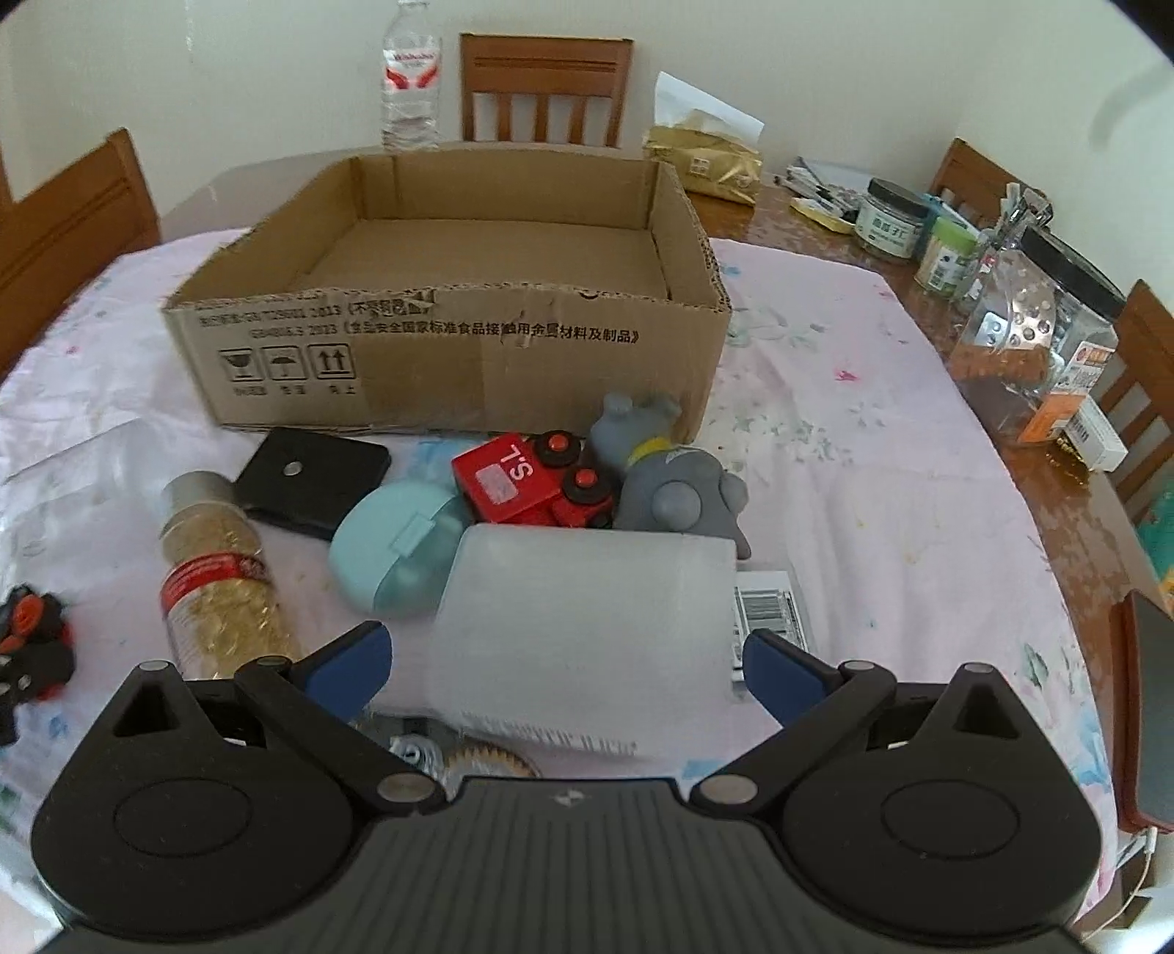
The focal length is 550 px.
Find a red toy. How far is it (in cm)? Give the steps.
Pixel: (536, 481)
Endpoints: (456, 479), (607, 479)
Span in the image = 607 - 456 = 151 px
True span ≈ 5.7 cm
Depth = focal length × true span / span in the image = 550 × 5.7 / 151 = 20.8 cm
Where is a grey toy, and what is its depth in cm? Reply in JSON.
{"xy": [674, 488], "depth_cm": 18.5}
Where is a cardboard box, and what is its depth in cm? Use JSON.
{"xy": [454, 289], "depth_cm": 18.8}
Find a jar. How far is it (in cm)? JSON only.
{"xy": [890, 216], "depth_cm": 43.2}
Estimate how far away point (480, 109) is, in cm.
100.5
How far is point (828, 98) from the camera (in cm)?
98.6
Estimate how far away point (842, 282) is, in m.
0.403
